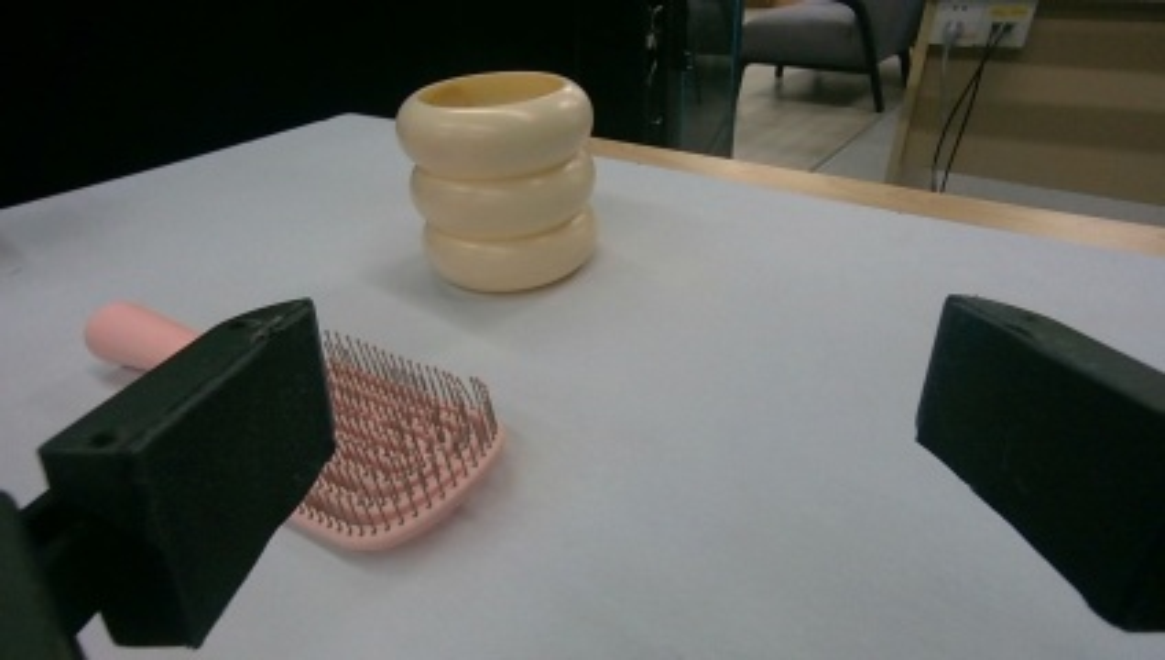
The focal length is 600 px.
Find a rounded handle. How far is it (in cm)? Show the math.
Position in the image: (133, 334)
Edge pixels: (130, 366), (149, 309)
Apparent size = sqrt((149 - 130)^2 + (366 - 309)^2) = 60 px
Actual size: about 2.8 cm
Distance from the camera = focal length * actual size / apparent size = 600 * 2.8 / 60 = 28.0 cm
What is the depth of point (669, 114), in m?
1.70
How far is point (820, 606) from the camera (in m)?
0.17
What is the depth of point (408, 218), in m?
0.43
